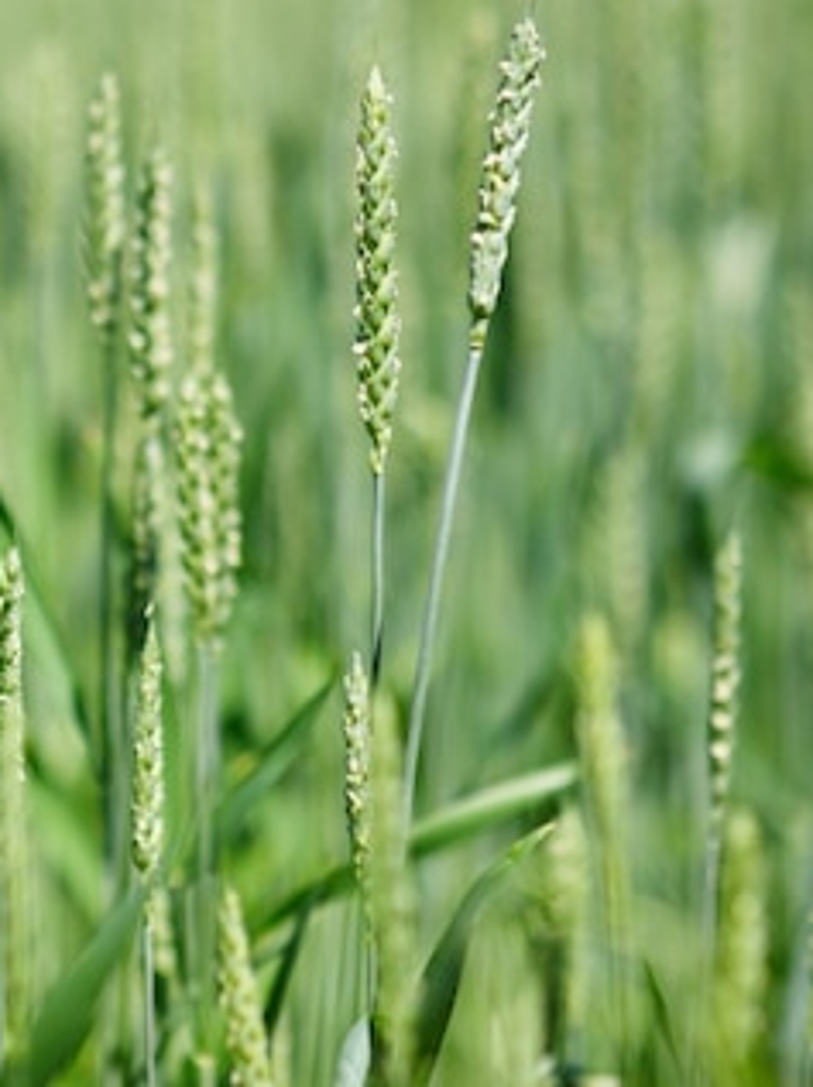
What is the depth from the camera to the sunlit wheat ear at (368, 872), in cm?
141.4
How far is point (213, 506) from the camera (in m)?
1.541
